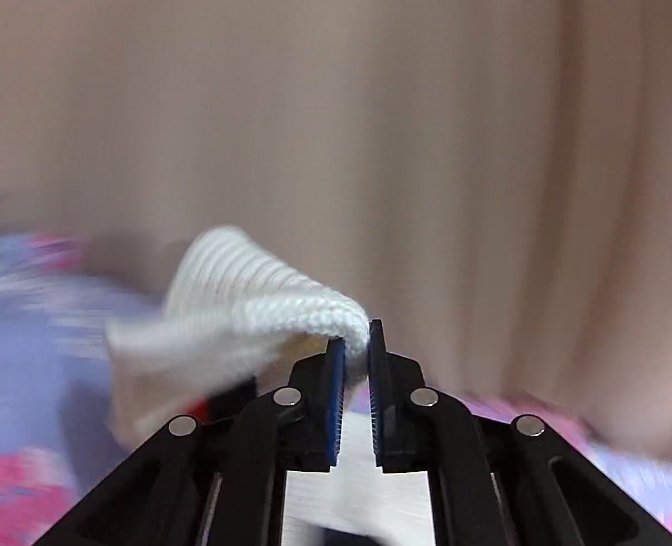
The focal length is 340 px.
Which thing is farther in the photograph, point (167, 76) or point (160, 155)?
point (160, 155)

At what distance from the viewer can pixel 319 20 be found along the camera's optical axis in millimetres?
209

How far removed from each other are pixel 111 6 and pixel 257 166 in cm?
21.0

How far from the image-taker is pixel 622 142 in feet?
0.684

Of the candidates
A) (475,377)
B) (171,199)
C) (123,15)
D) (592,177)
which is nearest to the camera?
(123,15)

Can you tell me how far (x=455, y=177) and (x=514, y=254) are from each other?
0.102 m

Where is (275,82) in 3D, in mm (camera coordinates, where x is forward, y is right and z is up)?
(241, -50, 150)

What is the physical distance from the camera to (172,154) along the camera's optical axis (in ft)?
0.900

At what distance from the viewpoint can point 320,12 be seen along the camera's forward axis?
20.4 cm

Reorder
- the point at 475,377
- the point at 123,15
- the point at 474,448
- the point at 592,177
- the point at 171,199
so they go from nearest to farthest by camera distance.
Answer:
1. the point at 474,448
2. the point at 123,15
3. the point at 592,177
4. the point at 171,199
5. the point at 475,377

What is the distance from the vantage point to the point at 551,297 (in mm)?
321

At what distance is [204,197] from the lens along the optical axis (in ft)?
0.992

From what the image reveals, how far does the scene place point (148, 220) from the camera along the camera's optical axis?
0.314 meters

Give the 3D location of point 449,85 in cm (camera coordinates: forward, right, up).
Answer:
(23.3, 9.0, 14.8)

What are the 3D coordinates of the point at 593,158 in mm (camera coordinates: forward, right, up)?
(227, 226, 96)

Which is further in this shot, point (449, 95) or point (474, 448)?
point (449, 95)

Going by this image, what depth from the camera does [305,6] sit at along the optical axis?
201 mm

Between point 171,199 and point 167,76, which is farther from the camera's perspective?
point 171,199

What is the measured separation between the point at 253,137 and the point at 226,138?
2.4 cm

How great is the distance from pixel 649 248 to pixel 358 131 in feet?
1.066

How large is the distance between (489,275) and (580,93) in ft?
0.658

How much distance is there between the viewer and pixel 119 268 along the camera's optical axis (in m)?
0.347

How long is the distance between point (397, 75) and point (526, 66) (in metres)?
0.108
